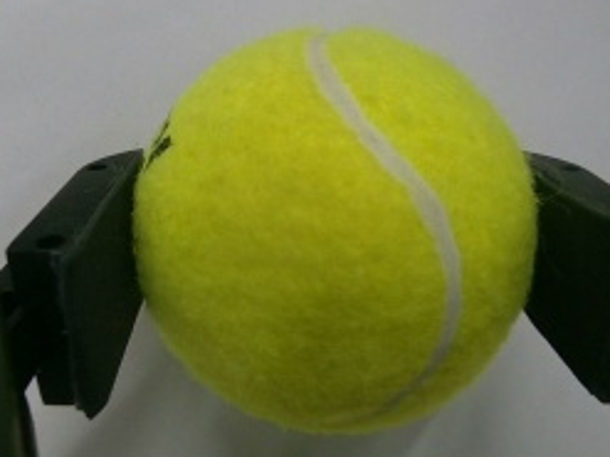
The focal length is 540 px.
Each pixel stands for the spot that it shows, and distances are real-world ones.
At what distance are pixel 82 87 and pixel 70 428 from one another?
8.2 centimetres

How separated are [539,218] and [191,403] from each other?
77mm

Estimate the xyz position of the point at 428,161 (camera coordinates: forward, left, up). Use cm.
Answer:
(7.5, -1.7, 0.9)

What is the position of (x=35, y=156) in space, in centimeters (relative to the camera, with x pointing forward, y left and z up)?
(12.6, 6.4, 1.7)

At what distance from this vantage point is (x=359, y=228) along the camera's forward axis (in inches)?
2.84

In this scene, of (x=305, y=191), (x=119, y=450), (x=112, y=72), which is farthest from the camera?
(x=112, y=72)

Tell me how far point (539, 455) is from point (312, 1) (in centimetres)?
13.1

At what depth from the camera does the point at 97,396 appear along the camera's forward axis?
0.080 meters

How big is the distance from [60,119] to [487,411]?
122 mm

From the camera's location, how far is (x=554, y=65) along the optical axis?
161mm

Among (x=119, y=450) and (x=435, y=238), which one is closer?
(x=435, y=238)

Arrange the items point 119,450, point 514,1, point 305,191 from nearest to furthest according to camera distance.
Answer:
point 305,191 → point 119,450 → point 514,1

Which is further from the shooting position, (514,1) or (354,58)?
(514,1)

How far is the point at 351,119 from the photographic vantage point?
0.246 ft

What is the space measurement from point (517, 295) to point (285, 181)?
0.041 meters

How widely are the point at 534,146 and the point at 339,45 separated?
87 millimetres

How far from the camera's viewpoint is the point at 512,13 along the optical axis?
0.166 metres

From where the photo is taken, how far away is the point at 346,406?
8.0 cm

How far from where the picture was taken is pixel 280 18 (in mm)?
152

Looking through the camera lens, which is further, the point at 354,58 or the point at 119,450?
the point at 119,450

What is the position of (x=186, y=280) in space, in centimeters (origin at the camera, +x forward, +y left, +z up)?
(8.1, 1.8, -0.8)

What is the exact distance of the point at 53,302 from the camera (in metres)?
0.073

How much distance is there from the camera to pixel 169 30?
0.145 m
